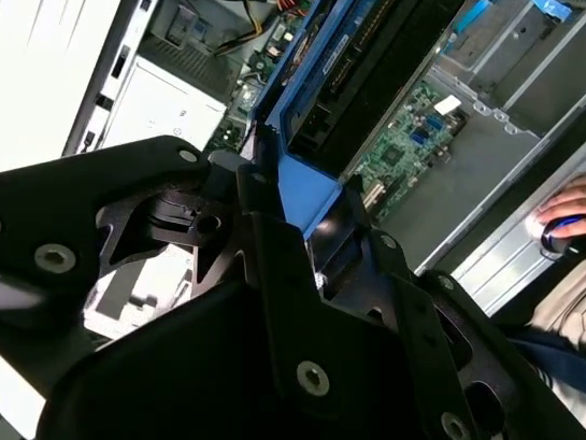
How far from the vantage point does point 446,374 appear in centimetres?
8.2

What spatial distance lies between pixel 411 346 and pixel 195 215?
57 millimetres

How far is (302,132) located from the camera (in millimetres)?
136

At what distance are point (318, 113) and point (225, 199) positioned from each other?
4.7 centimetres

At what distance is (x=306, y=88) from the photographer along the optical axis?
14.5cm

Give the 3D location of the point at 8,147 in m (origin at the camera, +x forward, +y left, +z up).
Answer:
(0.337, 0.236, 0.059)

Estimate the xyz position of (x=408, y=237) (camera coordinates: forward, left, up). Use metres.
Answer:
(0.489, -0.130, -0.019)

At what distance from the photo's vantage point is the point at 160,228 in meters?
0.102

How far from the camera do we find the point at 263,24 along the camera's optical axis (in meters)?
0.430

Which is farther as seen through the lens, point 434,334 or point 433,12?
point 433,12

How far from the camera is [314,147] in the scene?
0.449 ft

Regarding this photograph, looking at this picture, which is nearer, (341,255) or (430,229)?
(341,255)

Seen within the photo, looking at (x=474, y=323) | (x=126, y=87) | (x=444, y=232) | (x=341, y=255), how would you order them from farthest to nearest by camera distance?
(x=444, y=232) > (x=126, y=87) > (x=341, y=255) > (x=474, y=323)

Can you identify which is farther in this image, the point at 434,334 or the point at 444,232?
the point at 444,232

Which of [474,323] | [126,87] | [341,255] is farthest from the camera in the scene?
[126,87]

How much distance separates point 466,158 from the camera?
1.518 ft

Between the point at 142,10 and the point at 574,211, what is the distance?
1.764ft

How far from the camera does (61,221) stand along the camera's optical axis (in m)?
0.071

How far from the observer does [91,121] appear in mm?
331

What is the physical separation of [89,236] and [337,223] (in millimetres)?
83

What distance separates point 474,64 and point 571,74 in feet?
0.311

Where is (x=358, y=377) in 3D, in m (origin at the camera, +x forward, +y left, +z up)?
(0.075, -0.011, -0.027)

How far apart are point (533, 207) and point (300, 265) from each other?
0.587 metres
